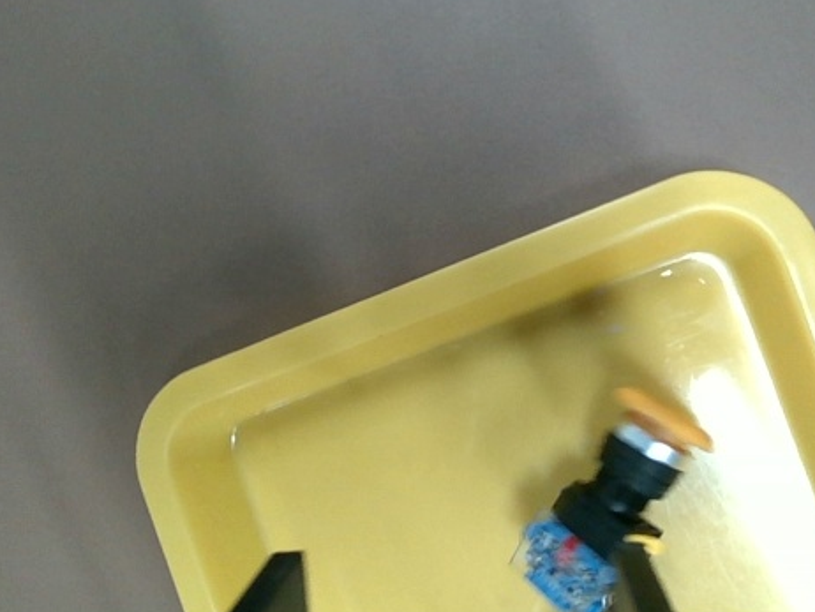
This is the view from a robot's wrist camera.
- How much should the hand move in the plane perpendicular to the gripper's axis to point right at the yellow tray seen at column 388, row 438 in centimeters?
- left: 3.5 centimetres and up: 0.2 centimetres
